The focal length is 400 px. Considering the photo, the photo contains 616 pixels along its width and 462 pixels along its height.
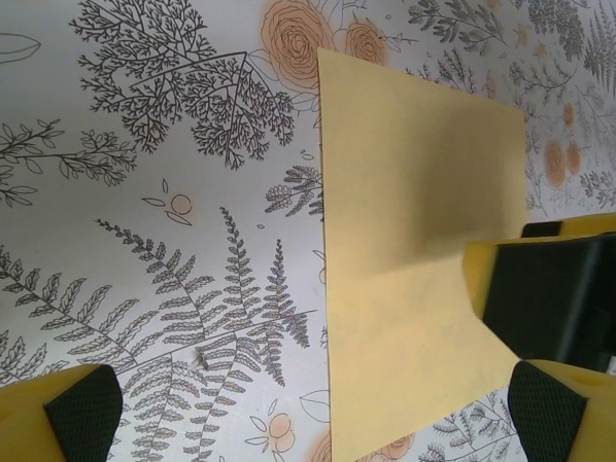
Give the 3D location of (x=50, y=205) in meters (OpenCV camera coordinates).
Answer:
(-0.078, -0.008, 0.120)

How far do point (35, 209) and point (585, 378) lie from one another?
14.6 cm

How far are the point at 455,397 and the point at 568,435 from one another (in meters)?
0.185

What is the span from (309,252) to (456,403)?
0.146m

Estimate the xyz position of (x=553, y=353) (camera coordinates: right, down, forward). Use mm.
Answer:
(95, 48, 154)

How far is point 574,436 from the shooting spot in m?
0.072

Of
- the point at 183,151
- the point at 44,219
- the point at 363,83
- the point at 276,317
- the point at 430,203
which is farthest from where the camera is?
the point at 430,203

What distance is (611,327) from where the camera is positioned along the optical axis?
0.147m

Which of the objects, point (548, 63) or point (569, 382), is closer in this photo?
point (569, 382)

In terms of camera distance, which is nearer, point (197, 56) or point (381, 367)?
point (197, 56)

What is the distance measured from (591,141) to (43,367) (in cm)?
45.7

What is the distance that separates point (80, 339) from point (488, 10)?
0.309 meters

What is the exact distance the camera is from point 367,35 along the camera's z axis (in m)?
0.203

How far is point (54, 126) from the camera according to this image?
121 mm

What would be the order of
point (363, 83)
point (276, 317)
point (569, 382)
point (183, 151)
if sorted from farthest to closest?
point (363, 83), point (276, 317), point (183, 151), point (569, 382)

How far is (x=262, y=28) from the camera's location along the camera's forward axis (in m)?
0.166

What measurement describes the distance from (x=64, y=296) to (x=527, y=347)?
0.172 meters

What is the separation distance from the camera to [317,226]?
0.595 ft

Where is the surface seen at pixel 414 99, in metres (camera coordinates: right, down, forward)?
(0.060, -0.074, 0.225)

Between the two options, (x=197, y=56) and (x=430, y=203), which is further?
(x=430, y=203)

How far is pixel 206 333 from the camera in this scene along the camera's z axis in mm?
149

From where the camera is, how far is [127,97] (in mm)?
134

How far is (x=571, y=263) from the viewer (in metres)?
0.147
